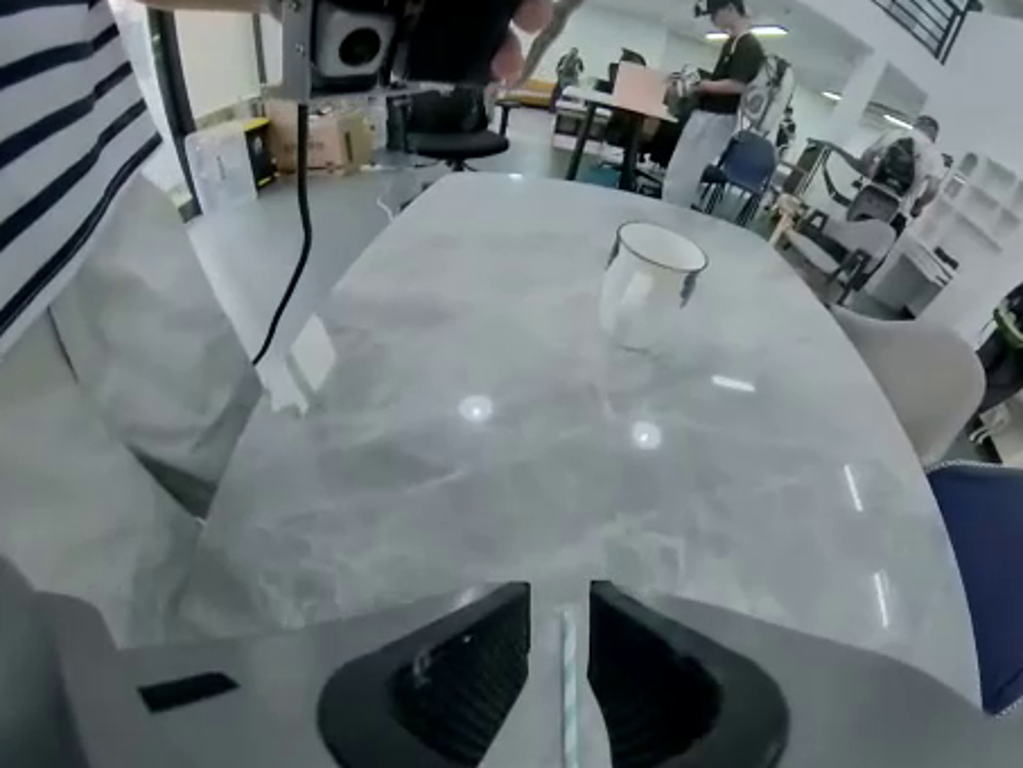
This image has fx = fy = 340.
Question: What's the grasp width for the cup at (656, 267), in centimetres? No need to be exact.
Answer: A grasp on the cup at (656, 267) requires a jaw opening of about 7 centimetres.

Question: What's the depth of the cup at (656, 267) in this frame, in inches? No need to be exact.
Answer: Measured from the camera, the cup at (656, 267) is 9 inches away.

